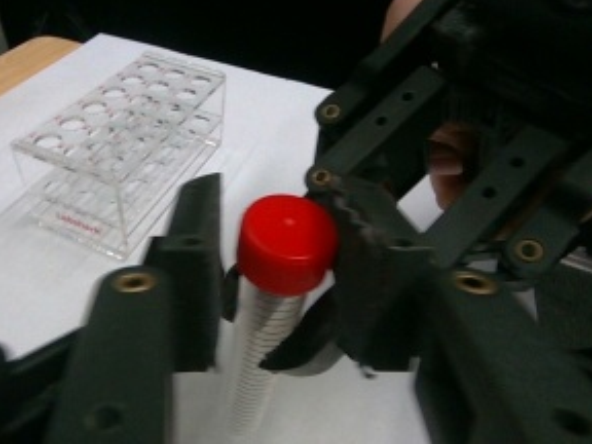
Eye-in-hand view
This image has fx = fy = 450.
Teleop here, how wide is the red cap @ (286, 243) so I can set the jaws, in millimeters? 21 mm.
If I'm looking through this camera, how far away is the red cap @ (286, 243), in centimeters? 9.4 cm.
